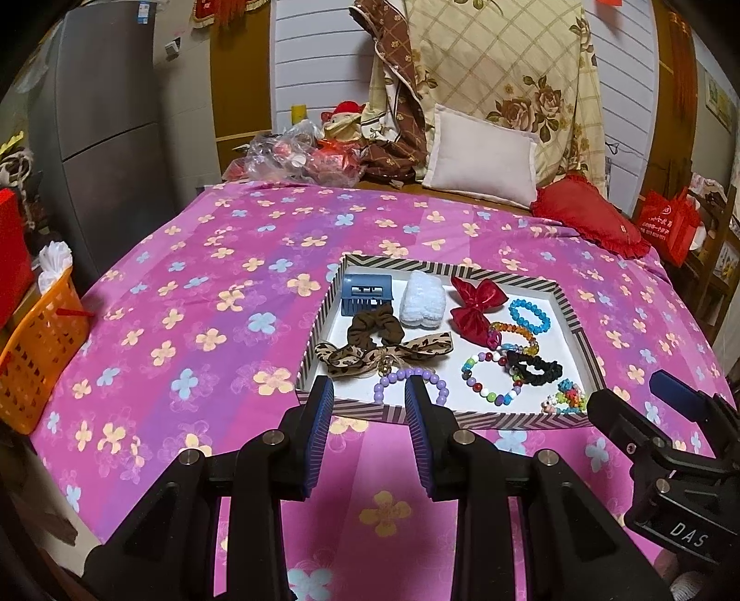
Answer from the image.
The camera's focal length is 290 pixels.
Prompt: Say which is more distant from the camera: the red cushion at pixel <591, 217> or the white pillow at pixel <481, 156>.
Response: My answer is the white pillow.

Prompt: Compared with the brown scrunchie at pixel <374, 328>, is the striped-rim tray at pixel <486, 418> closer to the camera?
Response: Yes.

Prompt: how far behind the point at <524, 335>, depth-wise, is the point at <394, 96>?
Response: 429 mm more distance.

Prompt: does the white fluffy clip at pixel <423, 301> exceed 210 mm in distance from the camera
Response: Yes.

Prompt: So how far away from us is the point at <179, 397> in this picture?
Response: I'd estimate 252 mm.

